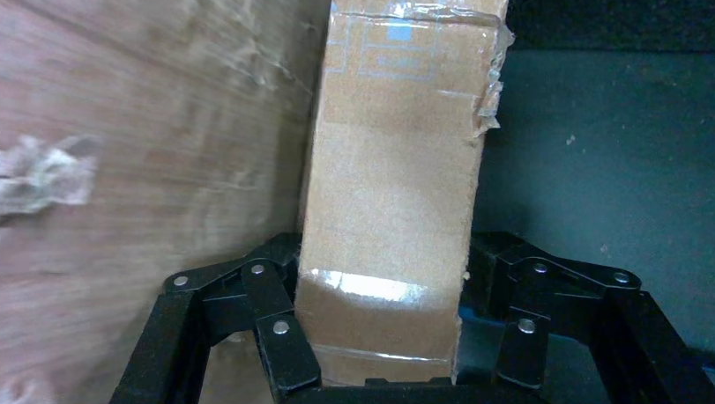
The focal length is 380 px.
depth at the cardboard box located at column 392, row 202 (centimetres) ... 12.1
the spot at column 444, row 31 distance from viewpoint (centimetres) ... 11.8
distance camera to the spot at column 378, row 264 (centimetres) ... 12.2
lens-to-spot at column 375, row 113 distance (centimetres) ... 12.1
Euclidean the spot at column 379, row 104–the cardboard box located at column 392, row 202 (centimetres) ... 3.1
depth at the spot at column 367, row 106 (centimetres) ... 12.1
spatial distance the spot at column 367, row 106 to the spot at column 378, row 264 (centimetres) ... 5.0
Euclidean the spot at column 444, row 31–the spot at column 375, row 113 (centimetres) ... 3.3
